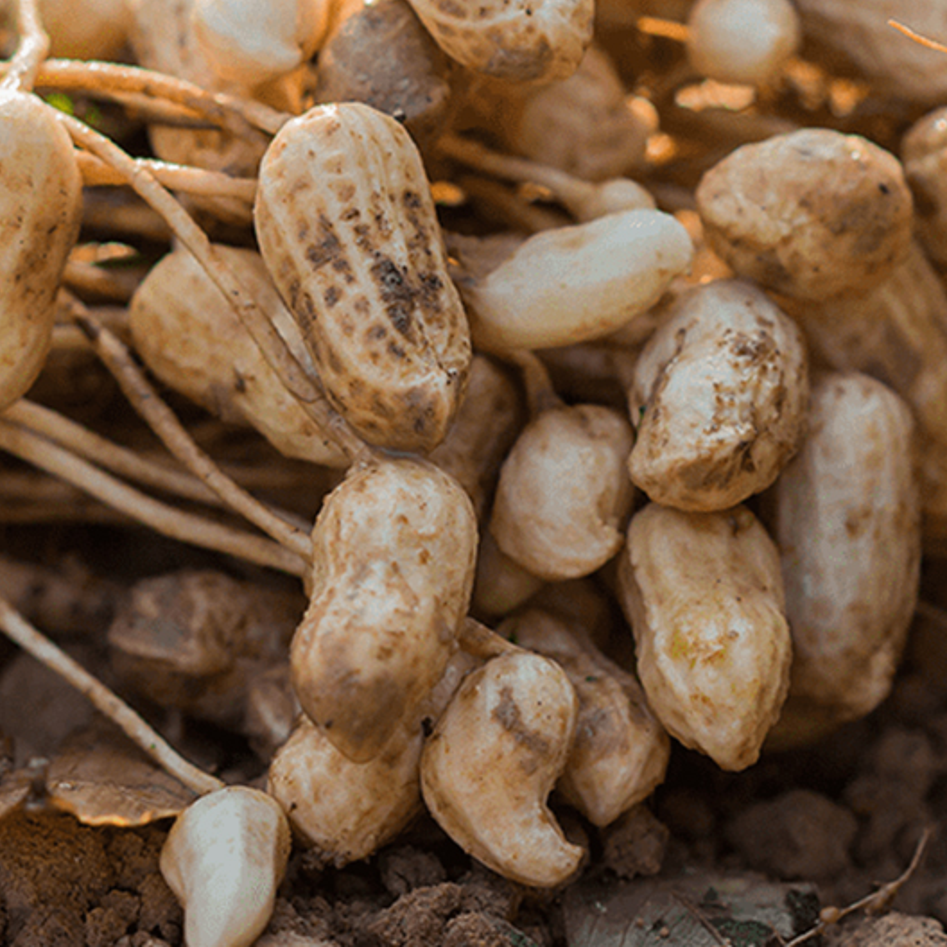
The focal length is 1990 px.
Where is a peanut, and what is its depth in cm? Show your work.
Position in the image: (851, 547)
Edges: (842, 718), (854, 373)
Apparent span = √((854 - 842)² + (718 - 373)²) = 345 px
Actual span ≈ 3.6 cm
Distance from the camera = focal length × actual span / apparent span = 1990 × 3.6 / 345 = 20.8 cm
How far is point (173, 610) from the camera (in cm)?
21.7
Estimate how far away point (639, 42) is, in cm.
24.9
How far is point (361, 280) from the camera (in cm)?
19.0
